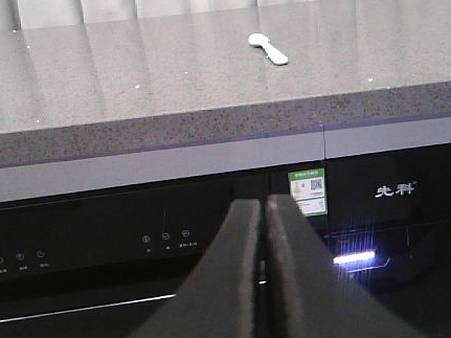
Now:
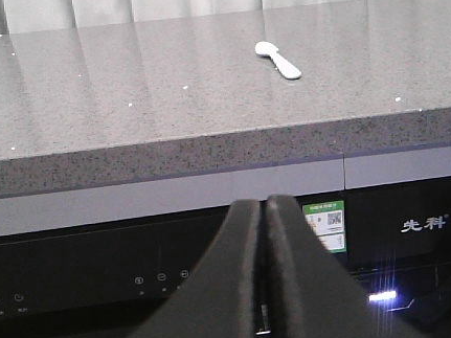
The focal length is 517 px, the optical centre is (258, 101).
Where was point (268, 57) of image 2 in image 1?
[260, 46]
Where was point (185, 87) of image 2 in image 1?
[186, 72]
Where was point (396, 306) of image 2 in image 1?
[374, 264]
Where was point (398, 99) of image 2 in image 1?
[370, 80]
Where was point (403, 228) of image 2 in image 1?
[377, 193]
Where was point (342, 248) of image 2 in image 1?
[324, 211]
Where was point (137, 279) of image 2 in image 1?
[144, 238]
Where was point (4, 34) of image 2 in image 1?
[18, 29]
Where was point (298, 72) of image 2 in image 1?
[286, 59]
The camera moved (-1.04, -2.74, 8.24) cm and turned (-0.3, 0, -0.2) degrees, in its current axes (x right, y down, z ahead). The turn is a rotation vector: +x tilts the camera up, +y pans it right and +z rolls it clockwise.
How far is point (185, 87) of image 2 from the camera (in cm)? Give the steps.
In image 1: (186, 72)
Lens distortion: small
Corrected for the turn = (186, 72) rotated by (0.3, 0, 0.2) degrees = (186, 69)
Shift in y = 69 − 87 = -18 px
Pixels from centre = 69 − 101 = -32 px
Depth = (focal length × move down − pixels from centre × move ahead) ÷ shift = (517 × (-2.74) − (-32) × 8.24) ÷ (-18) = (-1416.58 − (-263.68)) ÷ (-18) = -1152.9 ÷ (-18) = 64.1 cm
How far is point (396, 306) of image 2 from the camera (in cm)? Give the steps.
In image 1: (374, 264)
Lens distortion: small
Corrected for the turn = (374, 264) rotated by (0.3, 0, 0.2) degrees = (373, 261)
Shift in y = 261 − 306 = -45 px
Pixels from centre = 261 − 101 = 160 px
Depth = (focal length × move down − pixels from centre × move ahead) ÷ shift = (517 × (-2.74) − 160 × 8.24) ÷ (-45) = (-1416.58 − 1318.4) ÷ (-45) = -2734.98 ÷ (-45) = 60.8 cm
